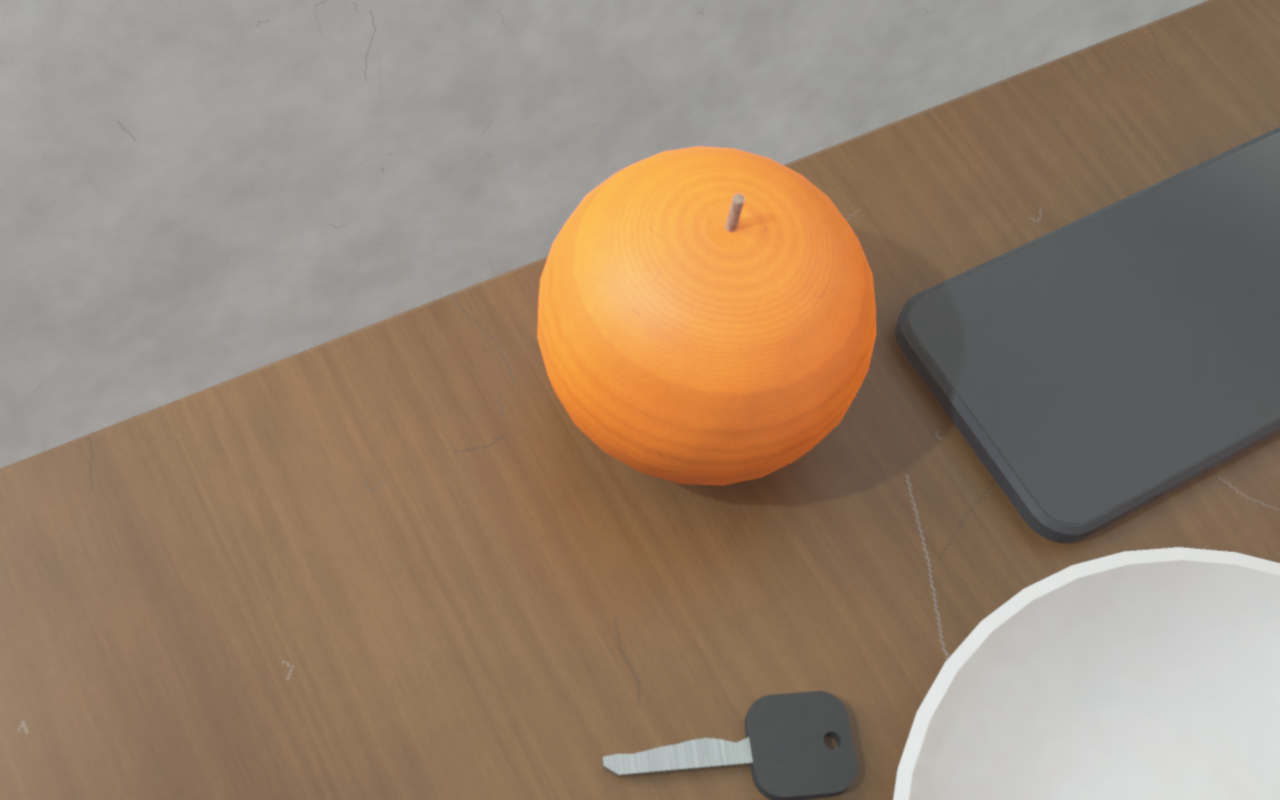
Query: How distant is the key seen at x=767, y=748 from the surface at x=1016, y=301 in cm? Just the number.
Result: 14
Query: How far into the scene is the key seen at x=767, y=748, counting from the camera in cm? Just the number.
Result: 35
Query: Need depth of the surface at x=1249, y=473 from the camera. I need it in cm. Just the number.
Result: 40
